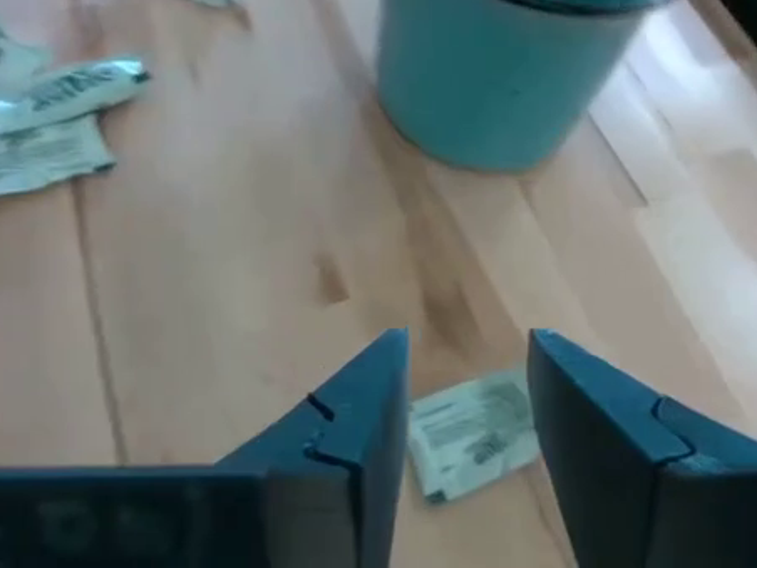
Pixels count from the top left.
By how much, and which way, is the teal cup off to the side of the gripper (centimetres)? Right: 1.3 cm
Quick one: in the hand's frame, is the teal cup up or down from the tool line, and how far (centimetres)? Up: 6.3 cm
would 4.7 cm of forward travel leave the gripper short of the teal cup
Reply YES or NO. YES
